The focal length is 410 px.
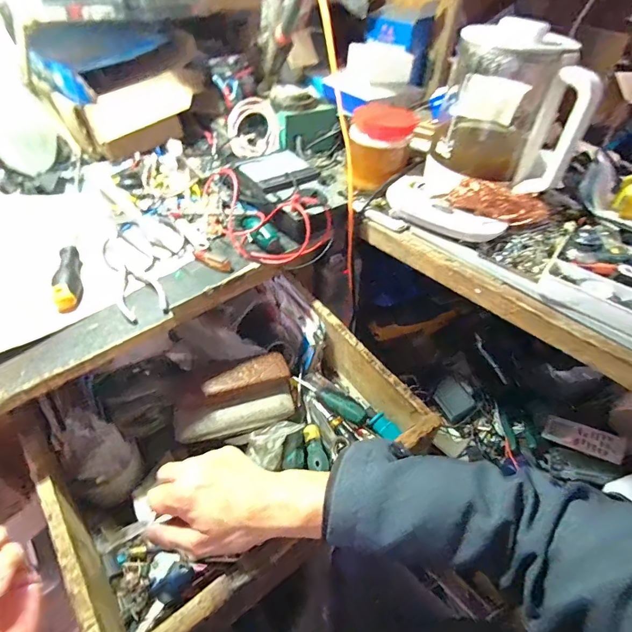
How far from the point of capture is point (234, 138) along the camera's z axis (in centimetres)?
68.8

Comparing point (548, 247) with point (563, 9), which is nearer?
point (548, 247)

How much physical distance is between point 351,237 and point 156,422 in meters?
0.37

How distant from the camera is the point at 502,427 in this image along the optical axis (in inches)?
29.80

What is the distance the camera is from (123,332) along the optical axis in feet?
1.44

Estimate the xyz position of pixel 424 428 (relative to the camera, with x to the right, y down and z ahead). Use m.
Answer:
(0.124, 0.129, 0.466)

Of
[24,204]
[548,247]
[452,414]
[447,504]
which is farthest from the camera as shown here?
[452,414]

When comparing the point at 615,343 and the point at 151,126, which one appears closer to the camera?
the point at 615,343

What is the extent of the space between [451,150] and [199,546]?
0.55 meters

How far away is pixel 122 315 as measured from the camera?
45.4 cm

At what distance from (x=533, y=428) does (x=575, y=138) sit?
502 millimetres

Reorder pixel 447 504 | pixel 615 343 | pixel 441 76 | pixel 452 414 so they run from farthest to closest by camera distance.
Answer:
pixel 441 76, pixel 452 414, pixel 615 343, pixel 447 504

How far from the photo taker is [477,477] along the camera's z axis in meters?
0.37

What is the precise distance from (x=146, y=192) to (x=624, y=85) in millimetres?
1720

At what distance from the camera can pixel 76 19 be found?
56.0cm

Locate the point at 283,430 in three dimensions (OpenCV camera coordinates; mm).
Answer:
(-42, 150, 529)

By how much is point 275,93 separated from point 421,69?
45.7 cm

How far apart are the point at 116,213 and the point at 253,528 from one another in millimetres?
453

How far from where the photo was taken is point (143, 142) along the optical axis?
671mm

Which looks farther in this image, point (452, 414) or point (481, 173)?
point (452, 414)

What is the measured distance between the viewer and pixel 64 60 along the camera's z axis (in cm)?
64.7

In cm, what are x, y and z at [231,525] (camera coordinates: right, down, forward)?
(-7.4, 18.4, 35.7)

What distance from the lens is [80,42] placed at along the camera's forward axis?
64.4 centimetres
